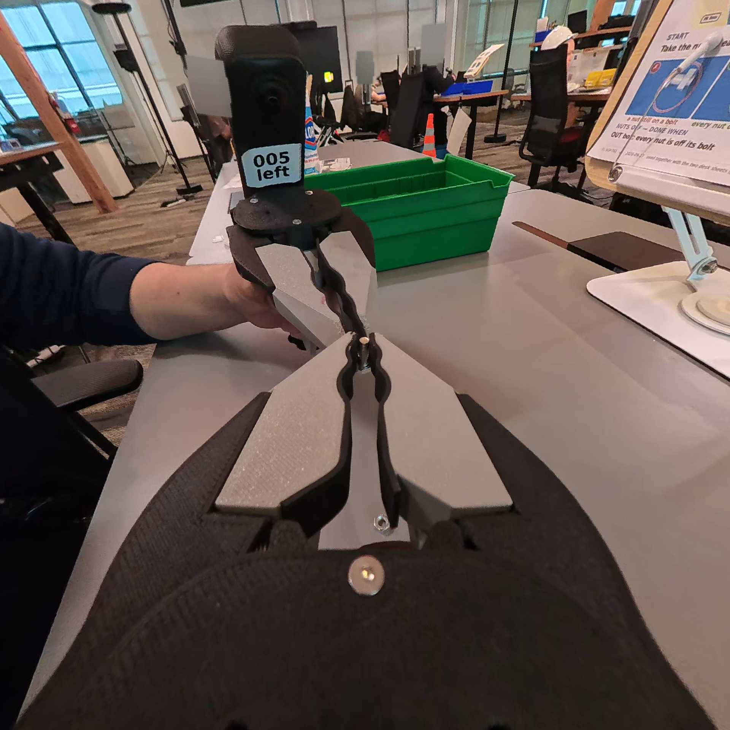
further back: the spot at pixel (563, 46) or the bolt seen at (364, 356) - The spot at pixel (563, 46).
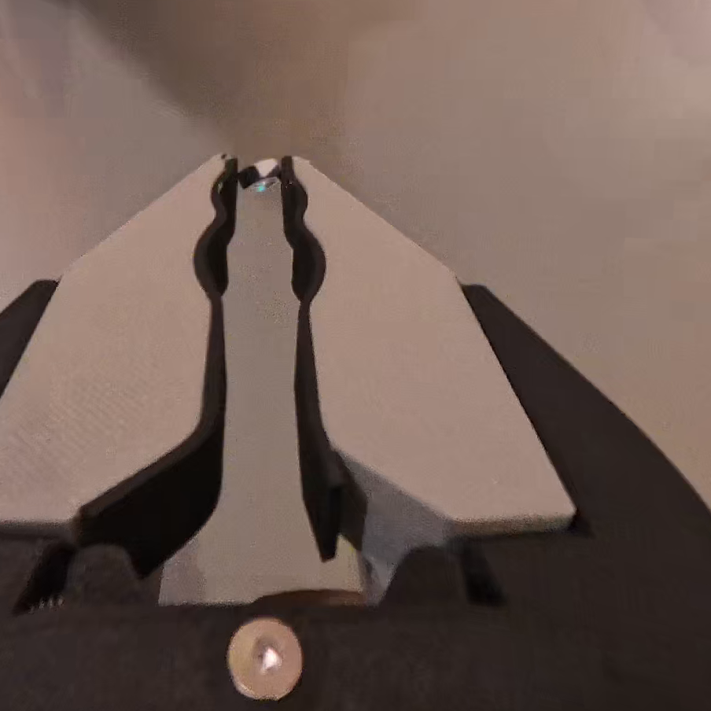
further back: the spot at pixel (402, 174) or the small silver nut seen at (260, 176) - The spot at pixel (402, 174).
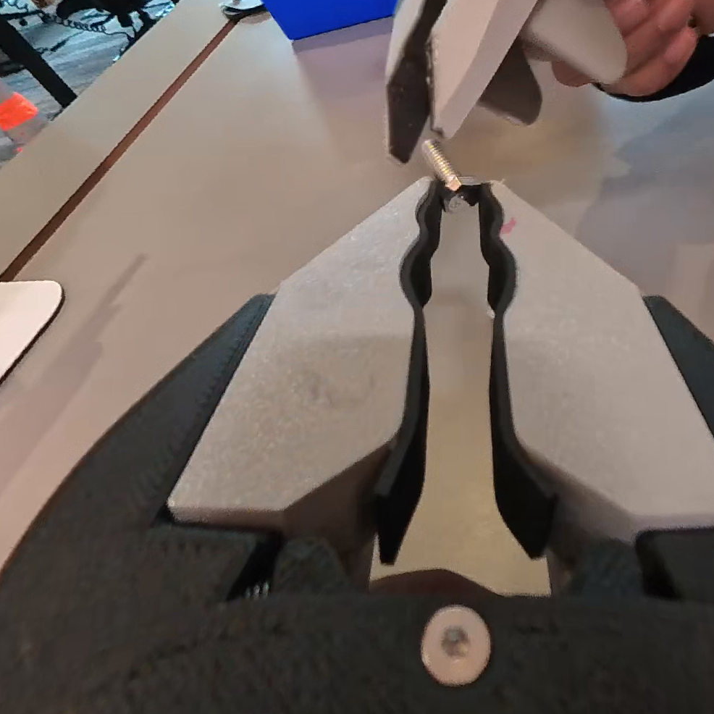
further back: the spot at pixel (669, 360) or the spot at pixel (235, 95) - The spot at pixel (235, 95).
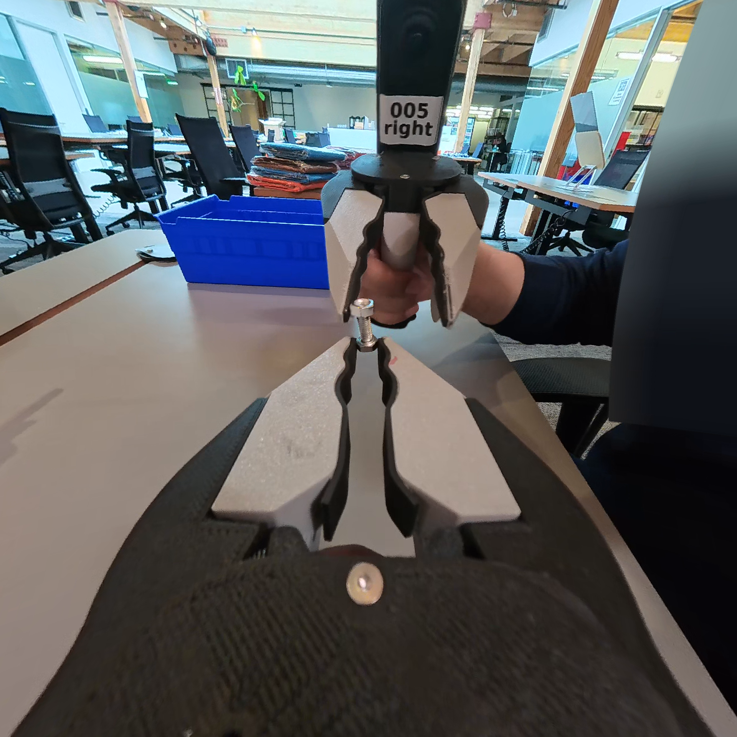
further back: the blue bin seen at (247, 243) or the spot at pixel (407, 78) - The blue bin seen at (247, 243).
